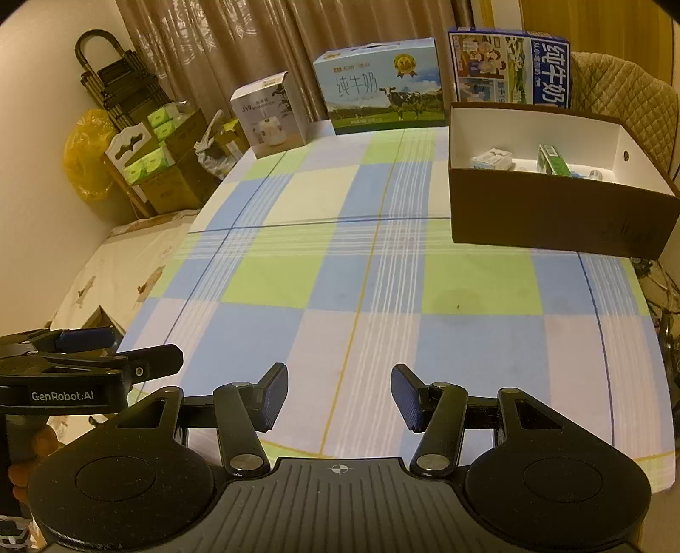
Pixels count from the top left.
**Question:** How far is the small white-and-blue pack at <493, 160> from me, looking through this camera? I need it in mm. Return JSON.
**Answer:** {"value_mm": 426}

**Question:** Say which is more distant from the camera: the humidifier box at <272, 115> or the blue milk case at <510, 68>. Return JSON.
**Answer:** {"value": "humidifier box"}

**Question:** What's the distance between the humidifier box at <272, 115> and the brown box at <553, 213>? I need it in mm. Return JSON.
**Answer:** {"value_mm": 628}

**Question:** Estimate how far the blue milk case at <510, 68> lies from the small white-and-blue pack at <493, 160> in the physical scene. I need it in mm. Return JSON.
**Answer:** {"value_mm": 321}

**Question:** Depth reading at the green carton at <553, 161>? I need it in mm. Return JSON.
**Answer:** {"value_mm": 388}

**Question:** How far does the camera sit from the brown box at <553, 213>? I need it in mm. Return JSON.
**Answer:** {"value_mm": 316}

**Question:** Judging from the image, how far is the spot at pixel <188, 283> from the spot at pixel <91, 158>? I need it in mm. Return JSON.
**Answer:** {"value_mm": 1304}

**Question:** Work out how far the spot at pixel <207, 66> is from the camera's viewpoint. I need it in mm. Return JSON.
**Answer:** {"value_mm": 1379}

